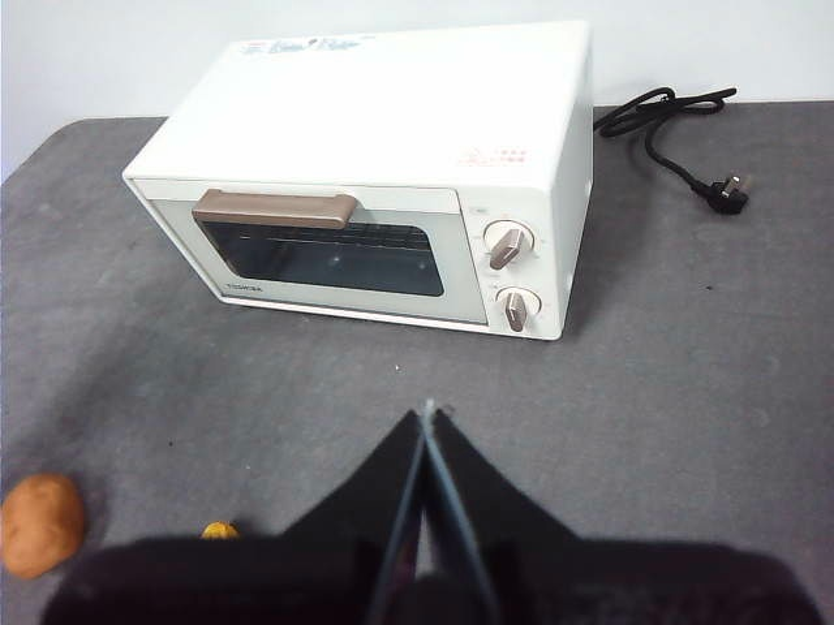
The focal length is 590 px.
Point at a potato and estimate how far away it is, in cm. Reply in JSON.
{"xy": [42, 521], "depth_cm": 47.8}
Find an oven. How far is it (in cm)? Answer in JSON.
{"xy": [378, 169], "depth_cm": 42.0}
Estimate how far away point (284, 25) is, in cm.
75.8
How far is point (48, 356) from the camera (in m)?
0.67
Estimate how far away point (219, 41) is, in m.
0.81
